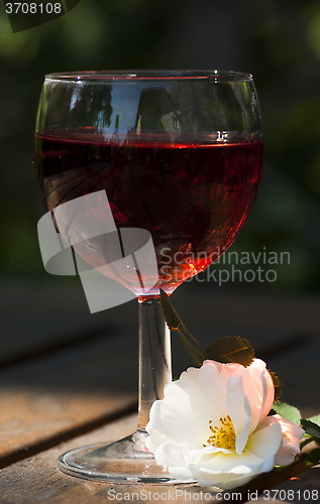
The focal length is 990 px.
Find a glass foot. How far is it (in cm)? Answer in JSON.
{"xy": [116, 463], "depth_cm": 35.6}
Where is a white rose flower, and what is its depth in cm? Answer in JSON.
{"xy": [219, 425], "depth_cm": 31.9}
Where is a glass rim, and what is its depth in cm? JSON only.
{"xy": [147, 76], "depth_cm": 34.2}
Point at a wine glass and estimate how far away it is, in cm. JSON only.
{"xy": [150, 192], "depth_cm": 34.1}
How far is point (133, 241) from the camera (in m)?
0.349
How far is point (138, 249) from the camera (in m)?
0.350
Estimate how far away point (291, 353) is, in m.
0.472
